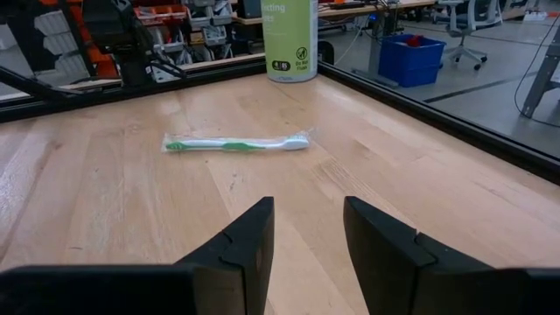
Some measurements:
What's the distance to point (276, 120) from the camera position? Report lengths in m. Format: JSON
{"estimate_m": 0.431}

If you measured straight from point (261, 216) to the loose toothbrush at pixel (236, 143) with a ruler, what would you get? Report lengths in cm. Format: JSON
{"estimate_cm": 28.8}

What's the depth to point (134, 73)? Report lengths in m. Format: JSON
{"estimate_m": 0.541}

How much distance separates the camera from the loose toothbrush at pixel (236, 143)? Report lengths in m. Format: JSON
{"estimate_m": 0.366}

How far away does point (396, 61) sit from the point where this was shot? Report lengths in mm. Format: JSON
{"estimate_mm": 2637}

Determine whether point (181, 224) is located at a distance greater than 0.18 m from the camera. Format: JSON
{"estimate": true}

